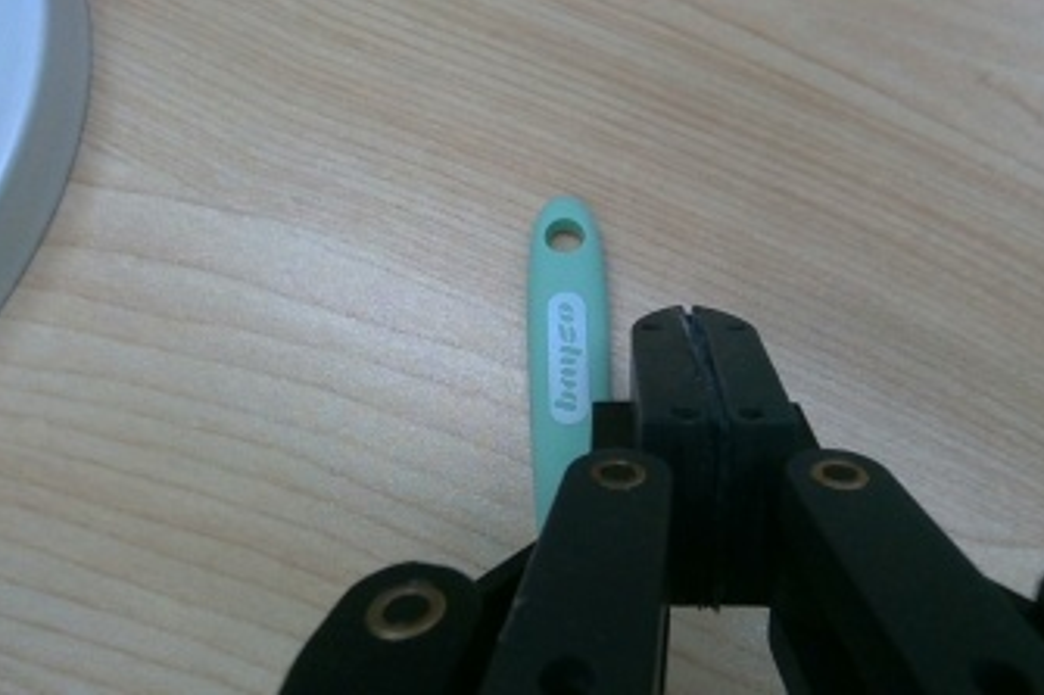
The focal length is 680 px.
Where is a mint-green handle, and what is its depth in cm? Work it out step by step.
Position in the image: (568, 272)
Edges: (531, 363), (609, 361)
Size in the image = √((609 − 531)² + (363 − 361)²) = 78 px
Real size ≈ 1.4 cm
Distance = focal length × real size / size in the image = 680 × 1.4 / 78 = 12.2 cm
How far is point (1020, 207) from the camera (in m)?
0.143
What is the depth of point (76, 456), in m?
0.123
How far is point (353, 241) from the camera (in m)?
0.137
